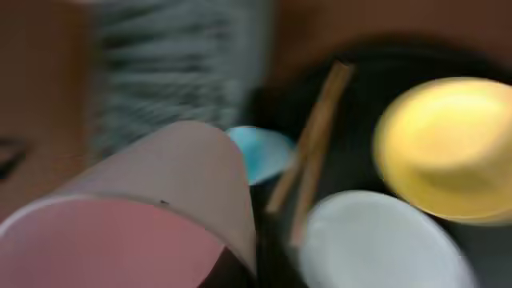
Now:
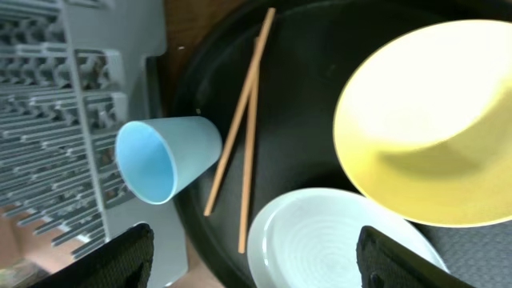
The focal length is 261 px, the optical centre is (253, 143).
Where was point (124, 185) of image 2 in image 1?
hidden
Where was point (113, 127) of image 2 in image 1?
hidden
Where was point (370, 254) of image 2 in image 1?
on the gripper
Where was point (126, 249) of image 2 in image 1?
on the gripper
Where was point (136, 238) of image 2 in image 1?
on the gripper
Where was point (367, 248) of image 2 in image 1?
on the gripper
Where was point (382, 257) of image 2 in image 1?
on the gripper
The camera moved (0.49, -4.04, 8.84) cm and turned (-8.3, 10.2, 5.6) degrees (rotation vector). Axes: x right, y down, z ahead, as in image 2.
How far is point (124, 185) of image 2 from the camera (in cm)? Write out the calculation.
In image 1: hidden, so can't triangulate
Estimated depth: about 27.7 cm
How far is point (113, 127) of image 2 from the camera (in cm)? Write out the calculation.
In image 1: hidden, so can't triangulate
Estimated depth: about 26.0 cm
